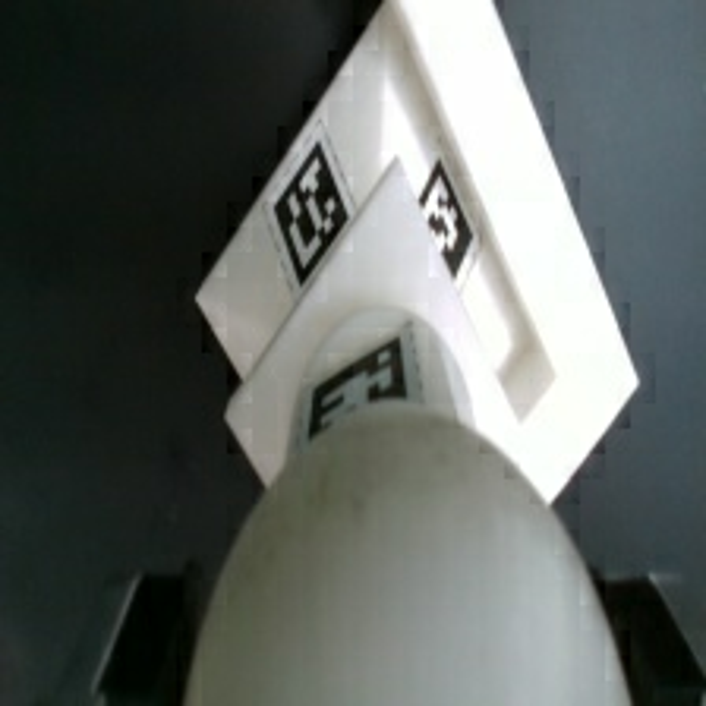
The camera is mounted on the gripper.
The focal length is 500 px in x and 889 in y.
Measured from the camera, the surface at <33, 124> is 17.1 centimetres away.
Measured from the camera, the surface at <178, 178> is 17.6 centimetres away.
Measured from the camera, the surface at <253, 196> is 17.8 centimetres away.
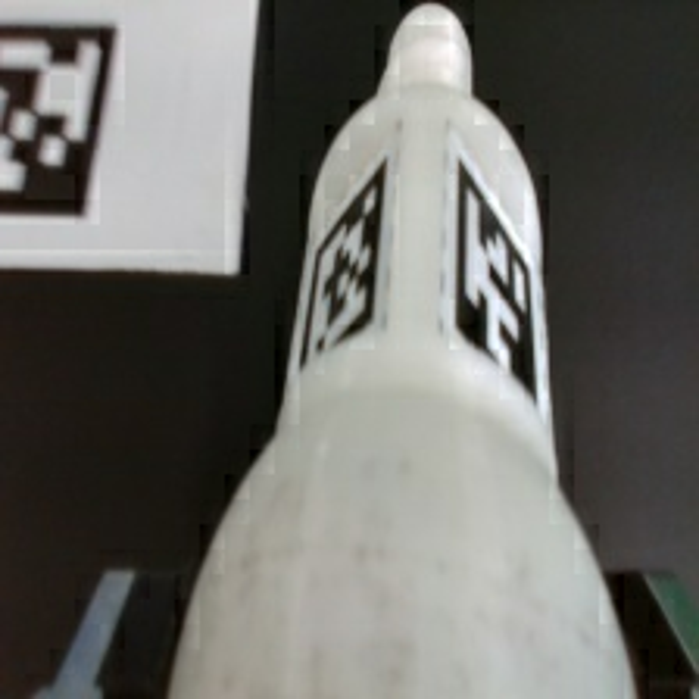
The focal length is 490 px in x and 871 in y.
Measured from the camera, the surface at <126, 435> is 12.8 centimetres away.
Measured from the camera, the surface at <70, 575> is 11.9 centimetres away.
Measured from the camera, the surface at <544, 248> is 14.1 centimetres away.
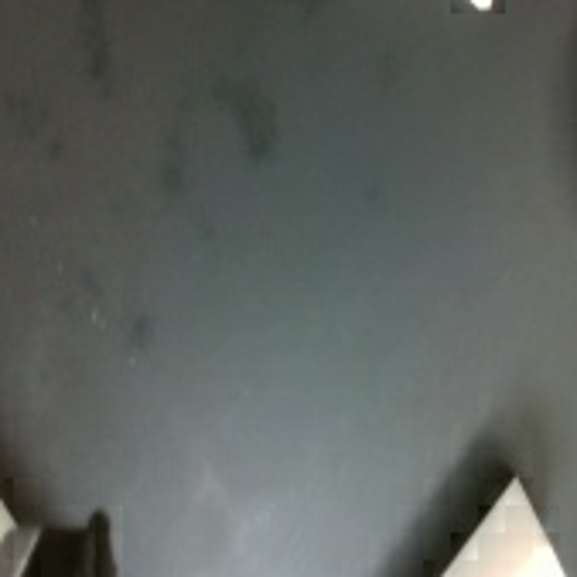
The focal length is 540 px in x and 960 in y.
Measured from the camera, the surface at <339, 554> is 21.7 centimetres away.
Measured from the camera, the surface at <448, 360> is 20.5 centimetres away.
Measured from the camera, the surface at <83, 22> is 18.6 centimetres away.
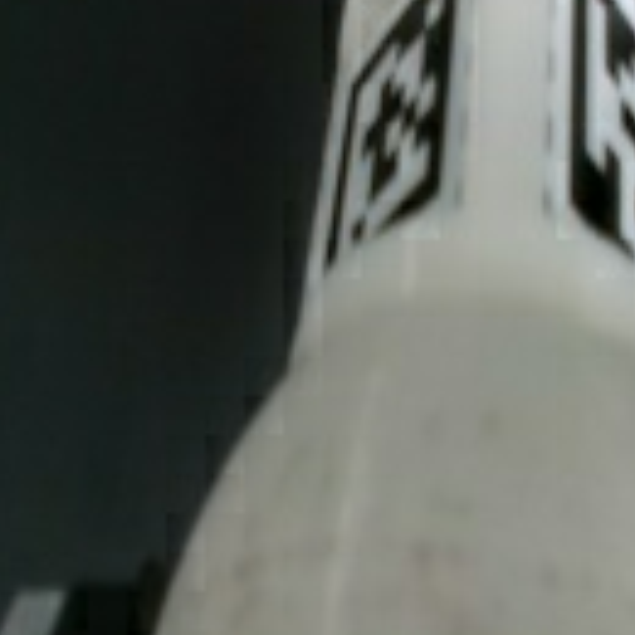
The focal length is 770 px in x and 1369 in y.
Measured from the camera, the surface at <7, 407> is 19.2 centimetres away.
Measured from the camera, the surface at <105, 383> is 19.2 centimetres away.
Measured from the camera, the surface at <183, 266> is 19.3 centimetres away.
